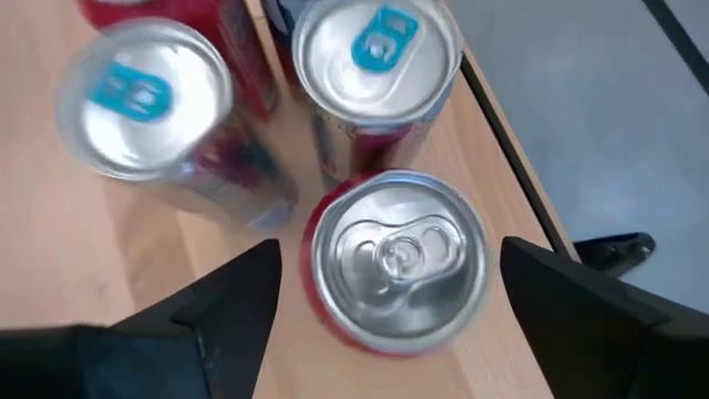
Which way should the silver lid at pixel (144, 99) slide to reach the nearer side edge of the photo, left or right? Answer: Left.
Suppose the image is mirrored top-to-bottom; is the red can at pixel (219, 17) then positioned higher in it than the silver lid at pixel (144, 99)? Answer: No.
